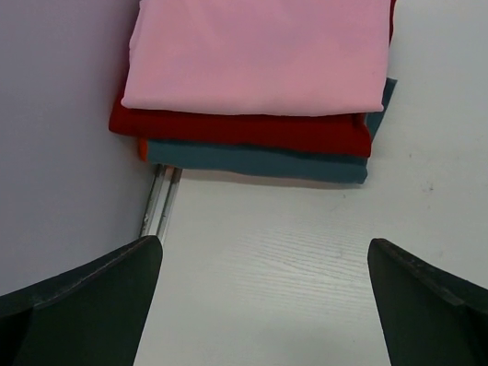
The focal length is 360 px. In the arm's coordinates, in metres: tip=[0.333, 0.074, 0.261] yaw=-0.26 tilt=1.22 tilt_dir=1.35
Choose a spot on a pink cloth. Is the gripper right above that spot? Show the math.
Pink cloth: pixel (222, 45)
Going straight down, the gripper lands at: (293, 297)
Offset right in the image ≈ -0.060 m
Offset up in the image ≈ 0.223 m
Image right, in the arm's axes = (cos(yaw), sin(yaw)) = (cos(-0.26), sin(-0.26)) = (0.966, -0.257)
Image up, in the arm's axes = (-sin(yaw), cos(yaw)) = (0.257, 0.966)
Move = offset right × image right + offset up × image up = -0.060 × (0.966, -0.257) + 0.223 × (0.257, 0.966) = (-0.001, 0.231) m
Target = tip + move = (0.333, 0.074) + (-0.001, 0.231) = (0.332, 0.305) m
Distance to move = √((-0.001)² + 0.231²) = 0.231 m
Lined up (within 0.02 m)? 0.231 ≥ 0.02, so no
